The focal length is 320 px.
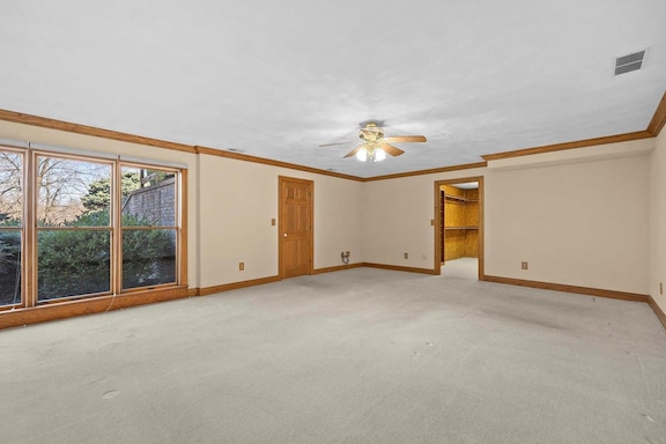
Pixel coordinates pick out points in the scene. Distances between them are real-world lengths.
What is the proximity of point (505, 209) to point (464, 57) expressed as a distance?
4201 millimetres

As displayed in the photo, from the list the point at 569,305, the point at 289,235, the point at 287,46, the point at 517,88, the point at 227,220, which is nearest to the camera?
the point at 287,46

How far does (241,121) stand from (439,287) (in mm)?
4090

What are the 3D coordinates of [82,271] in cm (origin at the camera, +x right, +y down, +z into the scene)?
(-325, 64, 396)

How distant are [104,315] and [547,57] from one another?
501cm

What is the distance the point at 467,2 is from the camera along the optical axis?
172 cm

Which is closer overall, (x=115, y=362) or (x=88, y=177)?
(x=115, y=362)

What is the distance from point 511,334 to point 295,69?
10.2 feet

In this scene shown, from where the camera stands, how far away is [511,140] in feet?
15.0

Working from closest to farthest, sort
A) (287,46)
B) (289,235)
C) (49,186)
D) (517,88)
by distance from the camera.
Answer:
(287,46) < (517,88) < (49,186) < (289,235)

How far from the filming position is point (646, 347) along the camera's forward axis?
2.87m

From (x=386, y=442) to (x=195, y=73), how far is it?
2.78m

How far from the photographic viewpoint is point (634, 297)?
4.58 metres

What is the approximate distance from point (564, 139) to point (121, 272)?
6.31 m

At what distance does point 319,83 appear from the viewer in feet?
8.67

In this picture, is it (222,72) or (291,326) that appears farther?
(291,326)

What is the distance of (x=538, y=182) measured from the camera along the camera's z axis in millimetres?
5415

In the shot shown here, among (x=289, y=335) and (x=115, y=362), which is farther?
(x=289, y=335)

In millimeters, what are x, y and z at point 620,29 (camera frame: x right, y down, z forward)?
(1726, -1160, 1989)

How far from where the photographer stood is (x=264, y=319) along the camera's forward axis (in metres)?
3.55

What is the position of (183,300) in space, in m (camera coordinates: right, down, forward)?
(-2.16, 1.12, 4.45)

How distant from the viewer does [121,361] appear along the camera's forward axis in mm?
2436

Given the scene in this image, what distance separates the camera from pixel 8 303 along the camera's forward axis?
328 cm
